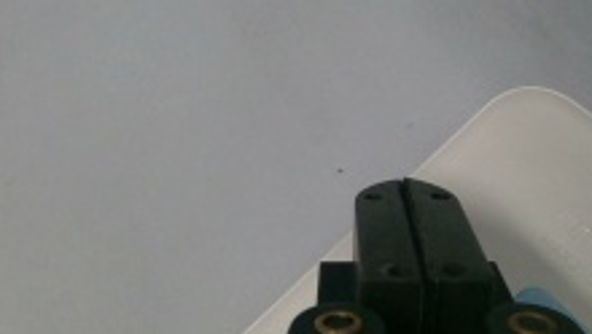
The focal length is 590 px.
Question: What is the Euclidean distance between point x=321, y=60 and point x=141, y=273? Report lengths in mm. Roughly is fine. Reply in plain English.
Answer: It comes to 77 mm.

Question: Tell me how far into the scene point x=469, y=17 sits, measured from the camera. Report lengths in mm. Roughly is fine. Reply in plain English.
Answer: Approximately 158 mm.

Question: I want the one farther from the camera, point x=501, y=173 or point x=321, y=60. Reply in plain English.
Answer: Point x=321, y=60, I'd say.

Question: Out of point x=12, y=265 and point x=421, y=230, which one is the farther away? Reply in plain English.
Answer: Point x=12, y=265 is the farther one.

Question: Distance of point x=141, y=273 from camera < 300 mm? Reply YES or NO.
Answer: YES

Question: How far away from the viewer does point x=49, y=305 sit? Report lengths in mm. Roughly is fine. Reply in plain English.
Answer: The camera is 164 mm from point x=49, y=305.

